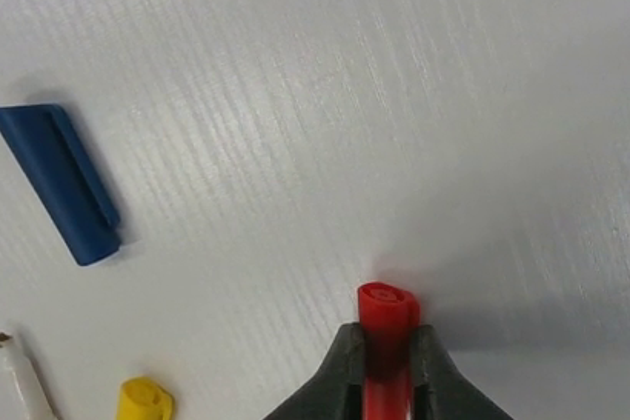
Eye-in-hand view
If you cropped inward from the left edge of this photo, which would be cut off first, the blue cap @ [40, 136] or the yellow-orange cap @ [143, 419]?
the blue cap
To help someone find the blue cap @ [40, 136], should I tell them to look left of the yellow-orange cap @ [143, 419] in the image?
yes
